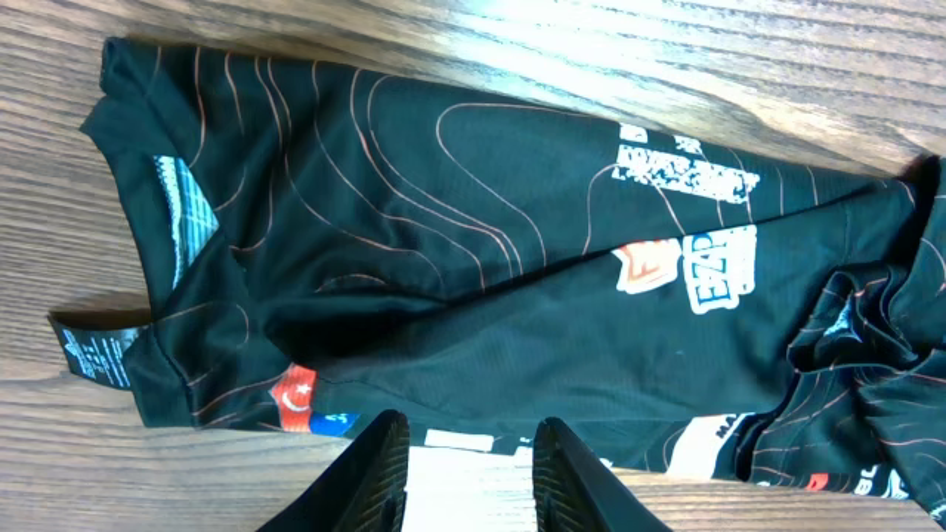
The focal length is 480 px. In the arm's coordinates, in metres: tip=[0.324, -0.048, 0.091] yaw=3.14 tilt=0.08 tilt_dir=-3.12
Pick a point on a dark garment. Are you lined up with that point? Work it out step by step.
Dark garment: at (386, 220)
Where the gripper would land: (452, 253)
Gap right in the image ≈ -0.022 m
Gap up in the image ≈ 0.014 m
Image right, in the arm's axes = (cos(yaw), sin(yaw)) = (cos(3.14), sin(3.14)) = (-1.000, 0.002)
Image up, in the arm's axes = (-sin(yaw), cos(yaw)) = (-0.002, -1.000)
Move = gap right · image right + gap up · image up = -0.022 · (-1.000, 0.002) + 0.014 · (-0.002, -1.000) = (0.022, -0.014) m
Goal = tip + move = (0.324, -0.048) + (0.022, -0.014) = (0.346, -0.062) m
Length of the move = √(0.022² + (-0.014)²) = 0.026 m
Lined up (within 0.02 m)? 0.026 ≥ 0.02, so no
